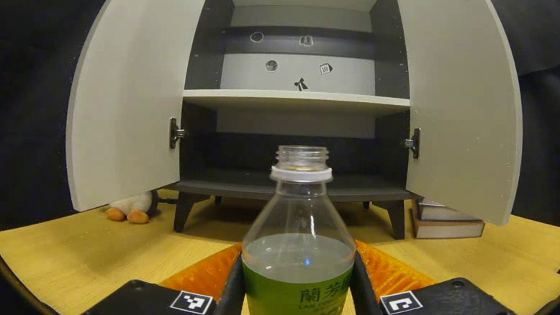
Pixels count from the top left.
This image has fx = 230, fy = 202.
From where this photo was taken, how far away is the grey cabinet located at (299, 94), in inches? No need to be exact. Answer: 16 in
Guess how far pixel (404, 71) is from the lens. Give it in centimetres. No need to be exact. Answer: 41 cm
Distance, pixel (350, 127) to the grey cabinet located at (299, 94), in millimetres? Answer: 292 mm
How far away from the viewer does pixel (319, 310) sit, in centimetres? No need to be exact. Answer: 10 cm
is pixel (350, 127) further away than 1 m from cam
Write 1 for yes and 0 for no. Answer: 0
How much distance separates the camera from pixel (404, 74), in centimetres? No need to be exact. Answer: 41 cm
